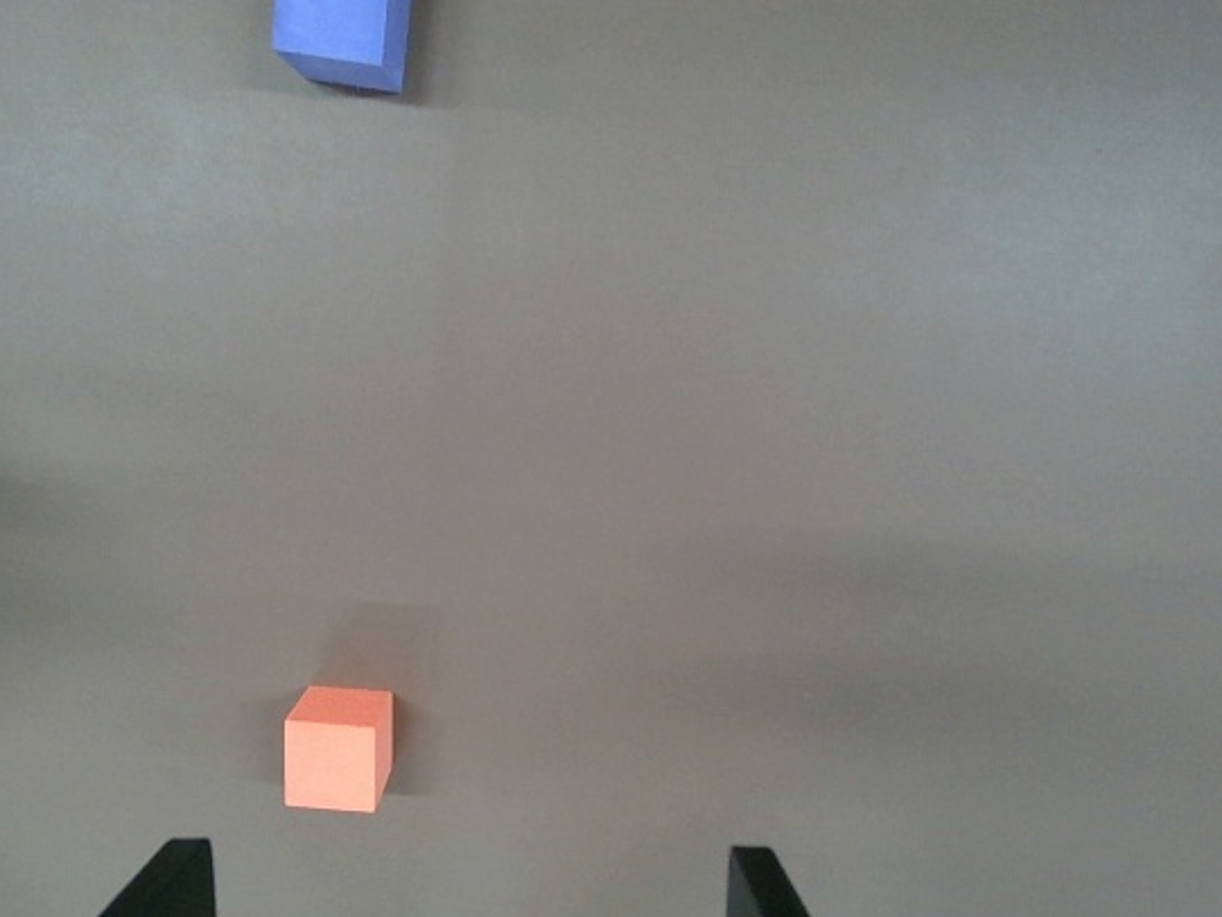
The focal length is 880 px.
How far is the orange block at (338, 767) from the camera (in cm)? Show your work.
Real span ≈ 8.4 cm
Edge pixels: (338, 687), (338, 811)
Apparent span = 811 − 687 = 124 px
Depth = focal length × real span ÷ apparent span = 880 × 8.4 ÷ 124 = 59.6 cm
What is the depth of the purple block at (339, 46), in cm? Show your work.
Real span ≈ 7.7 cm
Edge pixels: (272, 46), (407, 46)
Apparent span = 407 − 272 = 135 px
Depth = focal length × real span ÷ apparent span = 880 × 7.7 ÷ 135 = 50.2 cm
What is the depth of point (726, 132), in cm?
52.3
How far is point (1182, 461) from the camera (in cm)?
56.6
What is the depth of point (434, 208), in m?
0.54
